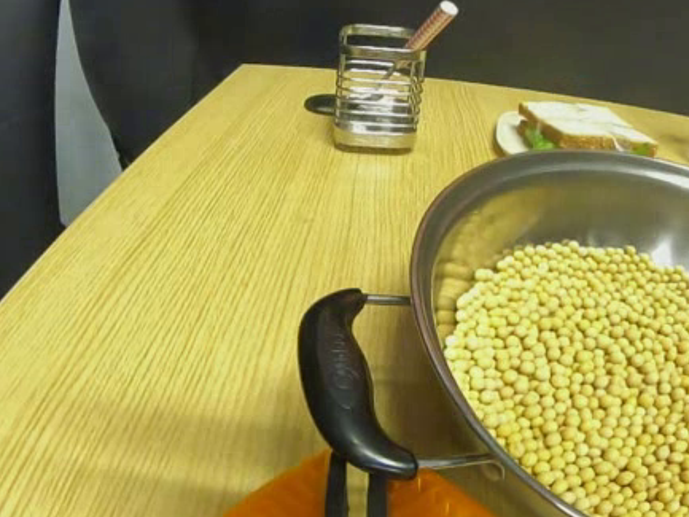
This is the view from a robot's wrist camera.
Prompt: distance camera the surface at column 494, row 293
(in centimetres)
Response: 26.3

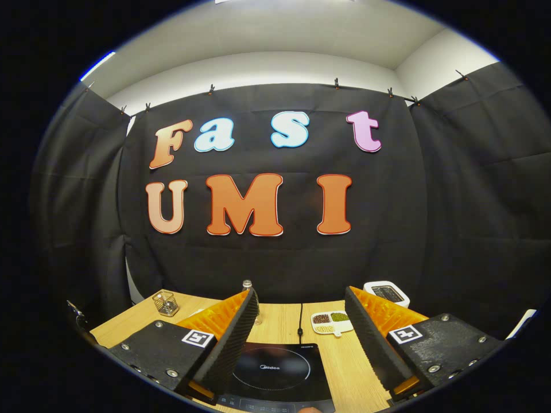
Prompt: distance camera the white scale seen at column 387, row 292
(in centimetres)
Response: 43.9

